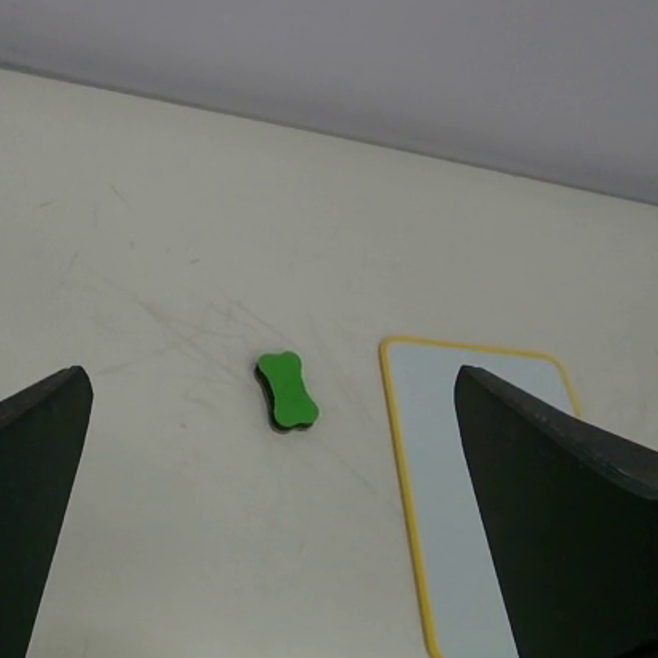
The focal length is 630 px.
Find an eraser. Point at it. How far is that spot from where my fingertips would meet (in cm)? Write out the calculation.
Where the fingertips would meet: at (271, 379), depth ≈ 14.9 cm
Eraser: at (288, 392), depth ≈ 55.1 cm
Forward = object depth - fingertip depth = 55.1 - 14.9 = 40.2 cm
Right of the fingertips ≈ 1.1 cm
Down from the fingertips ≈ 5.7 cm
Total distance = √(forward² + right² + down²) = √(40.2² + 1.1² + 5.7²) = 40.6 cm
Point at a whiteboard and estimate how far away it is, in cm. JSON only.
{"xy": [435, 521], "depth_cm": 52.4}
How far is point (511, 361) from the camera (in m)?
0.659
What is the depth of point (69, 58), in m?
0.755
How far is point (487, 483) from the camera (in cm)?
12.6
